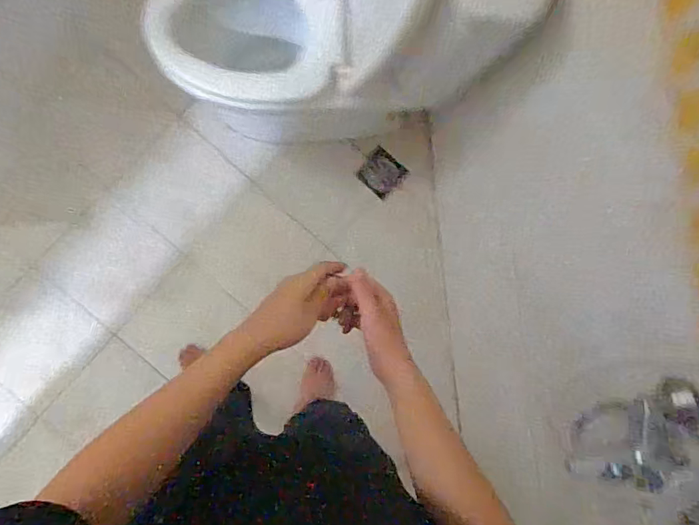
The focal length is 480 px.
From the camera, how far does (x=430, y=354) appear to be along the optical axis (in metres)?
1.508

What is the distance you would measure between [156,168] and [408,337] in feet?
3.050

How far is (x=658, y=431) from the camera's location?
657mm

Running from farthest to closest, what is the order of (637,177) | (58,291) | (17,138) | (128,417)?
1. (58,291)
2. (17,138)
3. (637,177)
4. (128,417)

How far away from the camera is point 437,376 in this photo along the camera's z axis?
4.898ft

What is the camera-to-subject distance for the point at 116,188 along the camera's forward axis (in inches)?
52.07

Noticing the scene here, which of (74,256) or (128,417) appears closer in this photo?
(128,417)

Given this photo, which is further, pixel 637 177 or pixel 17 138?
pixel 17 138

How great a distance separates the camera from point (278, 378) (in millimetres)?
1314

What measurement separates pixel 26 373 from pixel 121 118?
75.2 centimetres

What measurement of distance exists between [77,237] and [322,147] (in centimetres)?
74.4

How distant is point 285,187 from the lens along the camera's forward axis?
145.3cm

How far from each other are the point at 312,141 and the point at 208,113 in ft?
1.001

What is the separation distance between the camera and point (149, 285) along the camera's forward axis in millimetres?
1387

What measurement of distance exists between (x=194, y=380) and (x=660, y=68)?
0.730 meters

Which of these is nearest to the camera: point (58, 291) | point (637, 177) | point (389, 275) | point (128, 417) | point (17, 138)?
point (128, 417)

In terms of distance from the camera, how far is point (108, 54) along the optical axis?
1.216 metres

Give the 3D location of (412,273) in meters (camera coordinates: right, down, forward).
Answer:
(0.196, 0.038, 1.551)

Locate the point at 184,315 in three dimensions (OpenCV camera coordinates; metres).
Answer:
(-0.510, 0.164, 1.434)

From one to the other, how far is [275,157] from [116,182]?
0.457 metres

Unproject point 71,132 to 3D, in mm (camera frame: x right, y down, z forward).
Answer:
(-744, -346, 1239)

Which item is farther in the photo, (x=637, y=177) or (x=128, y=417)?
(x=637, y=177)

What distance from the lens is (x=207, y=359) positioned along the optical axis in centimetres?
48.3
